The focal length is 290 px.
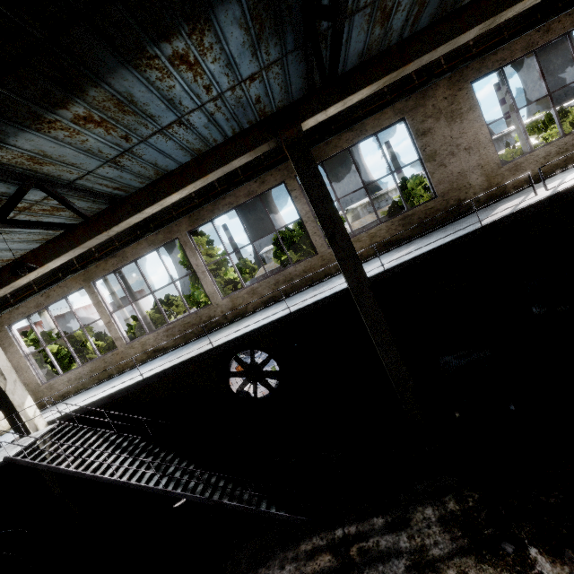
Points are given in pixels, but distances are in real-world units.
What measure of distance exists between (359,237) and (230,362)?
634cm

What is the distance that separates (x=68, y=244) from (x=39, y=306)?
5728 millimetres

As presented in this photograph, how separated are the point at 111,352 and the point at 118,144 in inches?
295

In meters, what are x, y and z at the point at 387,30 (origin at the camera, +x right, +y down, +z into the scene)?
(2.61, -6.69, 7.50)

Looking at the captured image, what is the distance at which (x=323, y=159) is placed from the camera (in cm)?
907

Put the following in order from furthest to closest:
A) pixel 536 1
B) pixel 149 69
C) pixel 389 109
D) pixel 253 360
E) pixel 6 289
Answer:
1. pixel 253 360
2. pixel 389 109
3. pixel 6 289
4. pixel 536 1
5. pixel 149 69

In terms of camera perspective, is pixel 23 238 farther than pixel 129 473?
Yes

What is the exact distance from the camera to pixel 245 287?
1002 cm

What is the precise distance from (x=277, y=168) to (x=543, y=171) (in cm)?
800

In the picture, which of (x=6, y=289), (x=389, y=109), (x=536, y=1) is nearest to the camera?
(x=536, y=1)

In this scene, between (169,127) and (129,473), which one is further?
(169,127)

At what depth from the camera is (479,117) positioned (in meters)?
8.52

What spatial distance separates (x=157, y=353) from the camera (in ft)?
34.9

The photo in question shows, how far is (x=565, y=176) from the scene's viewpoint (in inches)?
306

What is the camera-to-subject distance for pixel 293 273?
9.72 meters

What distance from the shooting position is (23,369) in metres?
11.2

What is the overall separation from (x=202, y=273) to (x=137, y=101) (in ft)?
17.4

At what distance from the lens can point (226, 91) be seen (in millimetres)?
6898

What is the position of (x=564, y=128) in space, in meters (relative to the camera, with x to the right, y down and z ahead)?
(21.58, -12.31, 22.31)

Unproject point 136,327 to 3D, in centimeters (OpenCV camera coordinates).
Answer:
(-3015, 819, 5759)

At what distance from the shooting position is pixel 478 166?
28.6 feet

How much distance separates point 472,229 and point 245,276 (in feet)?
76.6

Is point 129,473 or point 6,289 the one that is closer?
point 129,473
